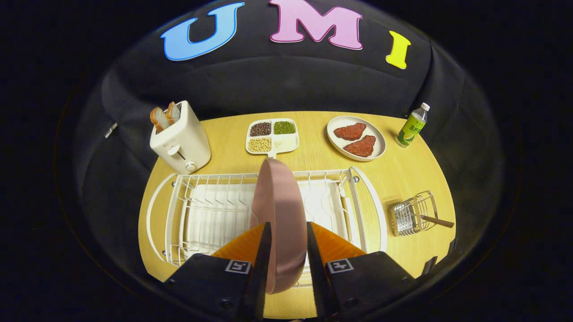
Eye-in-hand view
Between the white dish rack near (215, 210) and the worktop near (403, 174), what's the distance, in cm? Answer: 54
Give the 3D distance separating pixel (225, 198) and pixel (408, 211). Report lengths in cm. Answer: 46
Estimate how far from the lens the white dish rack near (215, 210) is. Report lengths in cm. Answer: 29
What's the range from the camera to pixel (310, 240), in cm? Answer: 10
